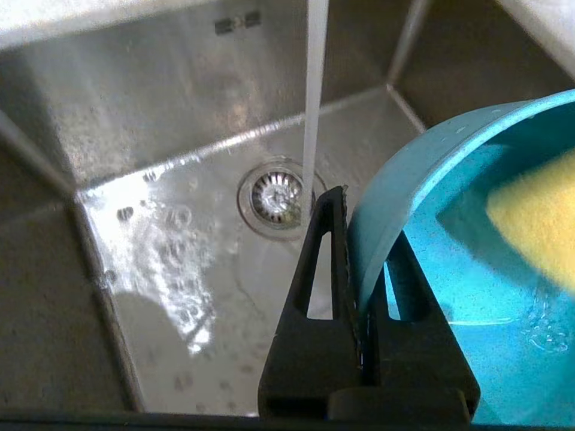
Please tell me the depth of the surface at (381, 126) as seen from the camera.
Depth: 544 millimetres.
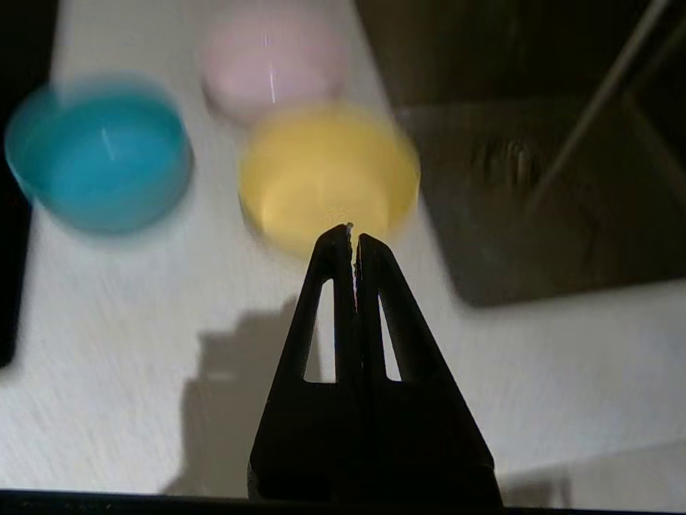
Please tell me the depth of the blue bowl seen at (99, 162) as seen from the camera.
Depth: 352 millimetres.
